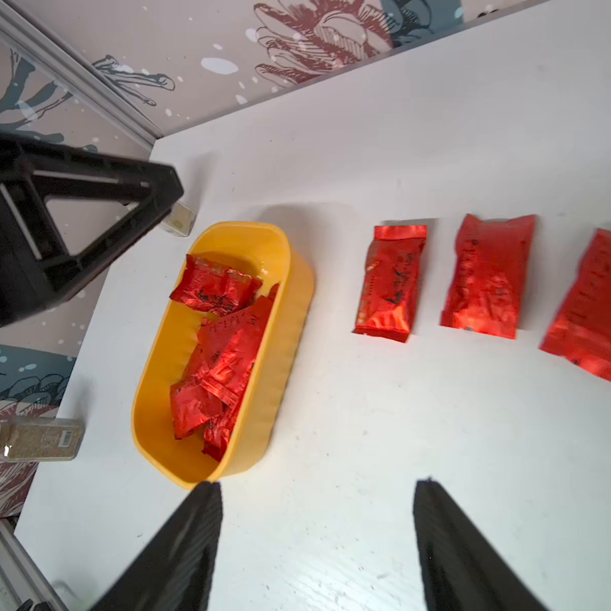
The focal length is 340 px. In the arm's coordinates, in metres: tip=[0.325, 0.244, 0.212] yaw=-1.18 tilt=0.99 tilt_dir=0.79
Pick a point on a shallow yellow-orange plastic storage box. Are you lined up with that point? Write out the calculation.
Shallow yellow-orange plastic storage box: at (299, 297)
Where the gripper would land, going straight down: (455, 477)
Gap right in the picture ≈ -0.118 m
Gap up in the picture ≈ 0.150 m
Picture right, in the arm's axes = (cos(yaw), sin(yaw)) = (cos(-1.18), sin(-1.18)) = (0.381, -0.925)
Picture up, in the arm's axes = (-sin(yaw), cos(yaw)) = (0.925, 0.381)
Move = gap right × picture right + gap up × picture up = -0.118 × (0.381, -0.925) + 0.150 × (0.925, 0.381) = (0.094, 0.166) m
Target = tip + move = (0.325, 0.244) + (0.094, 0.166) = (0.419, 0.410) m
Distance to move = √(0.094² + 0.166²) = 0.191 m
Lined up (within 0.02 m)? 0.191 ≥ 0.02, so no
